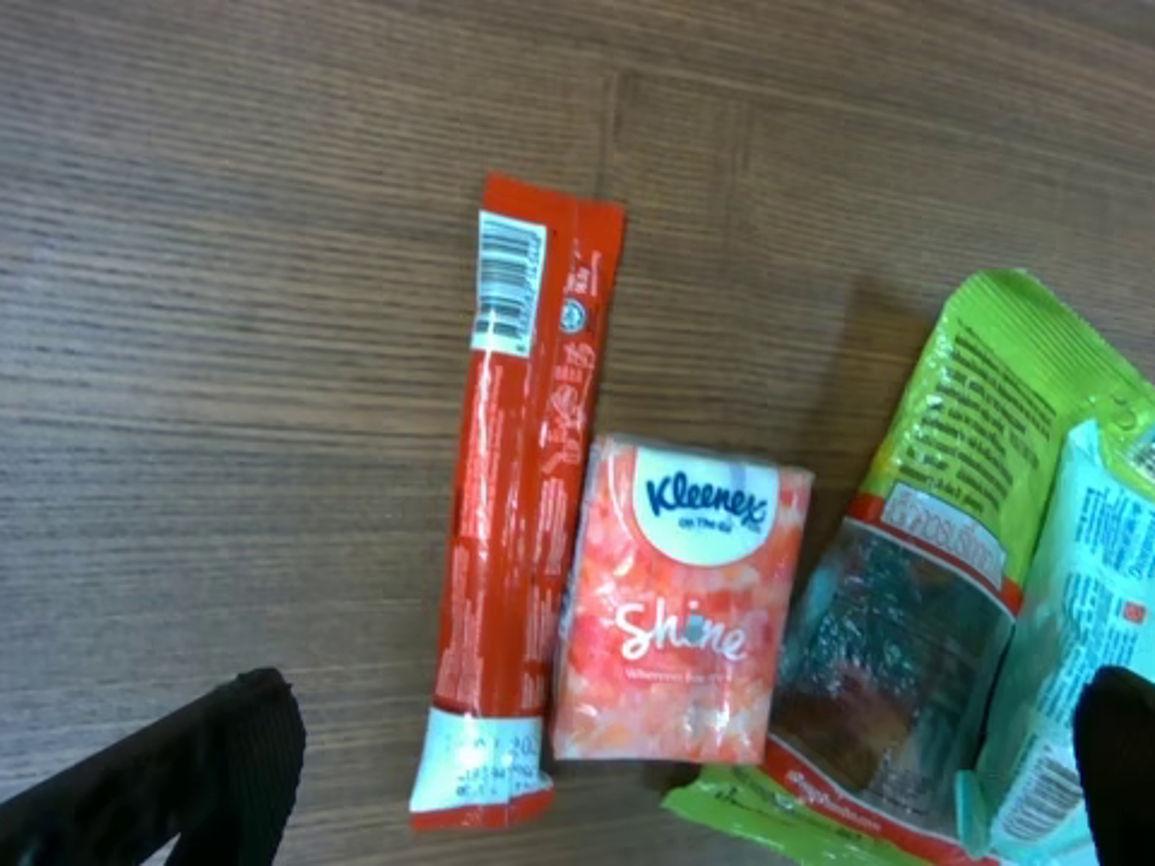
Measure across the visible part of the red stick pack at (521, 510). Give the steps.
Physical size ≈ 2.8 cm
Edges: (453, 502), (573, 517)
Apparent size = √((573 − 453)² + (517 − 502)²) = 121 px
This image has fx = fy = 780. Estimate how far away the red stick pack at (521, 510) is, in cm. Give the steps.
Depth = focal length × physical size / apparent size = 780 × 2.8 / 121 = 18.0 cm
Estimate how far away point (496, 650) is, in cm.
18.0
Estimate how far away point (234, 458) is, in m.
0.171
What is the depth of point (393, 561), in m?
0.184
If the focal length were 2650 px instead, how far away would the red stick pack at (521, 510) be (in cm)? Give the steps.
Depth = focal length × physical size / apparent size = 2650 × 2.8 / 121 = 61.3 cm
